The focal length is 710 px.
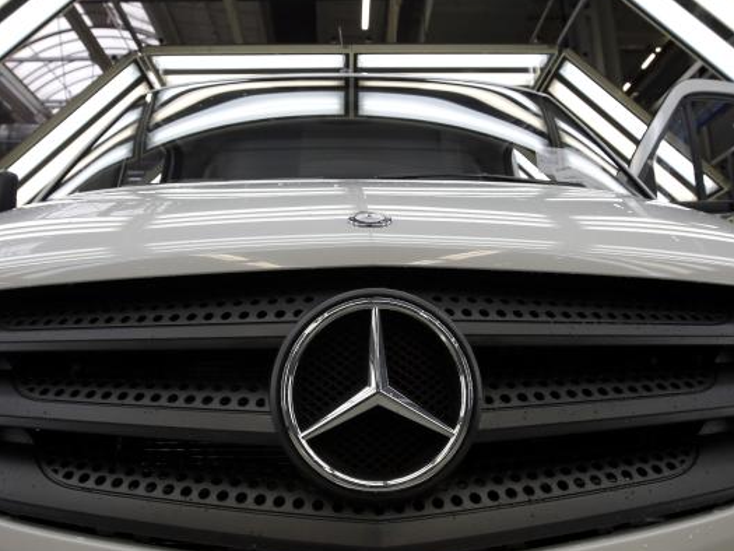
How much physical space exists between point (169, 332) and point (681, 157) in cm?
262

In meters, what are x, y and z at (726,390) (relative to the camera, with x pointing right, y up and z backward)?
(0.61, -0.20, -1.23)

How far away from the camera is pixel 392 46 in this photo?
17.4 ft

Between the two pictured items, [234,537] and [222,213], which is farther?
[222,213]

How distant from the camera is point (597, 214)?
142cm

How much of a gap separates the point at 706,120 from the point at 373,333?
9145mm

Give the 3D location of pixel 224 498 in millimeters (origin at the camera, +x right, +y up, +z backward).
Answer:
(-209, -325, -1051)

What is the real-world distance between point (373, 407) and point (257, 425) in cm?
19

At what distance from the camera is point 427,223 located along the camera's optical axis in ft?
4.00

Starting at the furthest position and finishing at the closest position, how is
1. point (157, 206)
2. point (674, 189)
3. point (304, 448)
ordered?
1. point (674, 189)
2. point (157, 206)
3. point (304, 448)

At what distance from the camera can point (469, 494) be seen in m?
1.07

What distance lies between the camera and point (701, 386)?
125 cm

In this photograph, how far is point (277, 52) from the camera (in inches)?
208

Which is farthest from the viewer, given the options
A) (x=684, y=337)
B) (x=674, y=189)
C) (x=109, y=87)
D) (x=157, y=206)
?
(x=109, y=87)

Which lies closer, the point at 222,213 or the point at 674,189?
the point at 222,213

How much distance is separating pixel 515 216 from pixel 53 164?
6.60 ft

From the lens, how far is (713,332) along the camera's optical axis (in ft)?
4.10

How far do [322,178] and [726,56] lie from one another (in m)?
3.65

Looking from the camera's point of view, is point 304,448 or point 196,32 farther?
point 196,32

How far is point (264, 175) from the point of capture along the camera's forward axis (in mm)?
2180

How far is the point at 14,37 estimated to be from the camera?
4.40 m

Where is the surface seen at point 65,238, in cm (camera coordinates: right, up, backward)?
(-53, 7, -123)

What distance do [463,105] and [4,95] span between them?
13.9m
